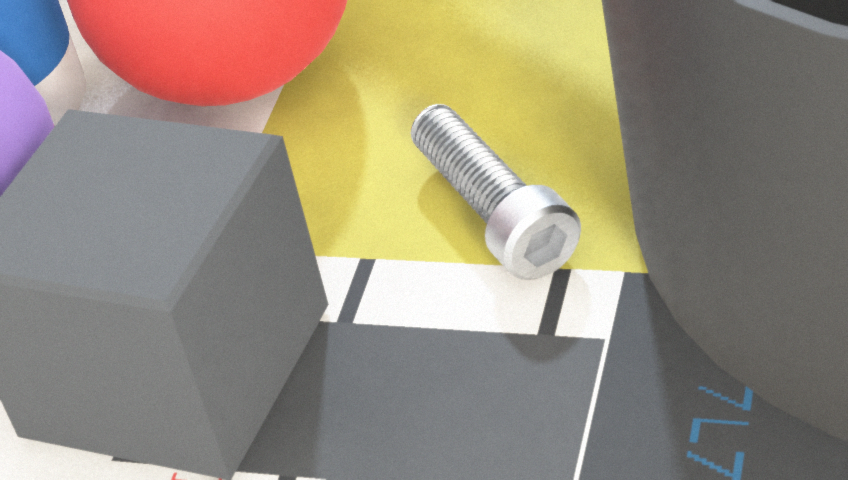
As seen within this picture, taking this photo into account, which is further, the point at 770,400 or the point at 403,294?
the point at 403,294

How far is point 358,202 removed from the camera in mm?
406

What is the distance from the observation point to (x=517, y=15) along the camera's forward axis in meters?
0.449

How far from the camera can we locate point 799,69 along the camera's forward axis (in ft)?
0.915

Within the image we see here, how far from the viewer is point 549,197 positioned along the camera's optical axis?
37.0cm

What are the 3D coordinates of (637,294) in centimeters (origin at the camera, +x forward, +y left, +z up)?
(37.0, -4.4, -1.1)

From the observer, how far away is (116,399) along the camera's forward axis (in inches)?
13.53

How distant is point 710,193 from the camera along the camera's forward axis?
1.044ft

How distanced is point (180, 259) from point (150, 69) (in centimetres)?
9.8

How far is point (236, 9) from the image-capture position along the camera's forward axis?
1.314 feet

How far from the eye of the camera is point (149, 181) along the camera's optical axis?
0.344 metres

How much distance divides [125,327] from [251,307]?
30mm

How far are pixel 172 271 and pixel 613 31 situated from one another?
0.092m

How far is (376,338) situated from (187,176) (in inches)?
2.23

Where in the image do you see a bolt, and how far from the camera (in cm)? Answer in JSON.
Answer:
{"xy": [499, 196], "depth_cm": 37.8}

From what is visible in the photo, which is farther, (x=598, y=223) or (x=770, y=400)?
(x=598, y=223)

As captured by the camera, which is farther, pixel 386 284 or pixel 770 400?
pixel 386 284

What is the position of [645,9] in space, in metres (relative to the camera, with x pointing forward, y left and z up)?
(0.307, -0.038, 0.039)
